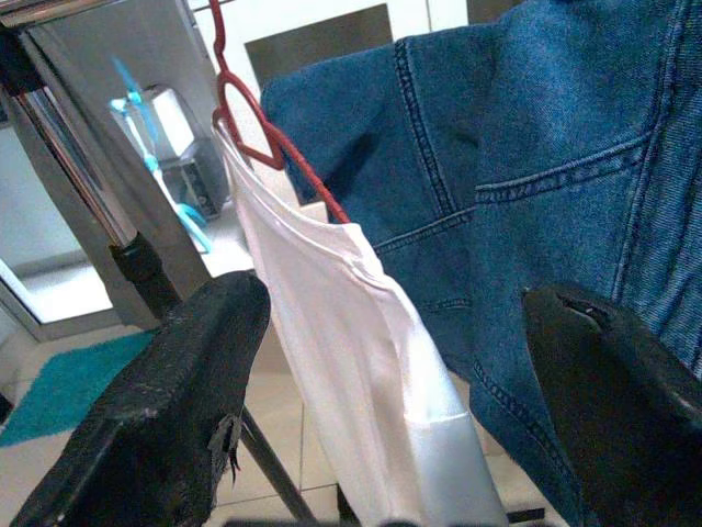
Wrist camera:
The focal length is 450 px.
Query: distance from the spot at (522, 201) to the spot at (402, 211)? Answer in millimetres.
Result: Approximately 121 mm
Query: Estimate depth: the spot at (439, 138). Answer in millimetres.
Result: Approximately 273 mm
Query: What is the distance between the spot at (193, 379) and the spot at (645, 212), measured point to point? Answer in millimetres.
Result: Approximately 161 mm
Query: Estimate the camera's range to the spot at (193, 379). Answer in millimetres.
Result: Approximately 64 mm
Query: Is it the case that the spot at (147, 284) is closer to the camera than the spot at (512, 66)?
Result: No
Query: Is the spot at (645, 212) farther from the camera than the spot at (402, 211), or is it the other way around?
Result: The spot at (402, 211)
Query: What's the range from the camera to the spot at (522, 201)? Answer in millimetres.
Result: Approximately 202 mm
